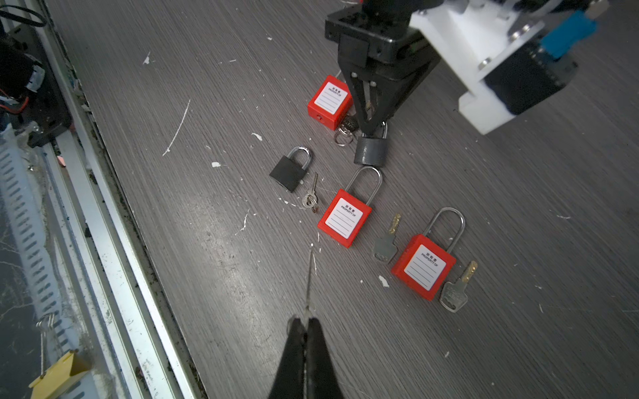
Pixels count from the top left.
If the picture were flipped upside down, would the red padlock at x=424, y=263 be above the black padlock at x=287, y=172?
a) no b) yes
b
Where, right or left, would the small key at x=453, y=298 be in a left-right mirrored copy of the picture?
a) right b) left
b
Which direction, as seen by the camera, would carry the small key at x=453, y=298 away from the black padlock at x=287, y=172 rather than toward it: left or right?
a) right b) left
a
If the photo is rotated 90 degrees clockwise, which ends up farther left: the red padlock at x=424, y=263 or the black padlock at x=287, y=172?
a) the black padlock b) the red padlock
b
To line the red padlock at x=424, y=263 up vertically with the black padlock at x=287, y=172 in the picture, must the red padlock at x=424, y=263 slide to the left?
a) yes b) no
a
